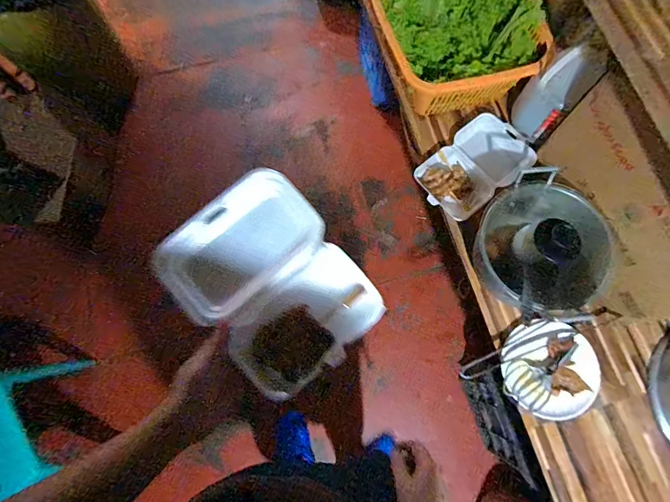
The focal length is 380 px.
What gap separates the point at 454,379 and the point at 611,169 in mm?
899

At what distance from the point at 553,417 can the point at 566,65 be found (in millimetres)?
726

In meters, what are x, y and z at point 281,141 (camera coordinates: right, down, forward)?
(-0.233, -0.483, 1.665)

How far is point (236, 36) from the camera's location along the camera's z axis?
1957 millimetres

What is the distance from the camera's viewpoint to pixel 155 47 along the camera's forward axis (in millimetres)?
1808

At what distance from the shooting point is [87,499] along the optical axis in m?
0.358

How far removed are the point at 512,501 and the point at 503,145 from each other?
1.079 metres

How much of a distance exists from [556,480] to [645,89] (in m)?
0.724

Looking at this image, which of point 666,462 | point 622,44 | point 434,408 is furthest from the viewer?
point 434,408

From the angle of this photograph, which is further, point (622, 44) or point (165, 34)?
point (165, 34)

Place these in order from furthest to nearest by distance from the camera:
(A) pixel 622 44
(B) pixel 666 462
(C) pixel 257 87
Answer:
(C) pixel 257 87, (B) pixel 666 462, (A) pixel 622 44

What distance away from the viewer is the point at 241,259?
444mm

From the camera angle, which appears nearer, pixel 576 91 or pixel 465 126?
pixel 576 91

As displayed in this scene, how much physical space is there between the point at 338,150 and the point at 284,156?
0.235m

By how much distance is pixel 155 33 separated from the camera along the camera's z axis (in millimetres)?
1900

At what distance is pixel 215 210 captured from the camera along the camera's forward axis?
17.52 inches

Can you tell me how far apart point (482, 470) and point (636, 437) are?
2.032ft

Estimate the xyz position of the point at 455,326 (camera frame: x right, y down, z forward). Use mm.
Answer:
(442, 277, 1372)

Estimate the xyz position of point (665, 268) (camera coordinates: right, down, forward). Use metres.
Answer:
(0.621, 0.032, 0.689)

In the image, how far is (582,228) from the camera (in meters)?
0.763

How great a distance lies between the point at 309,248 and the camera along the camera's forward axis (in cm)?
43.7

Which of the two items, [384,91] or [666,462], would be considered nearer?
[666,462]

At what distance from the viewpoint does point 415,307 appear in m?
1.398
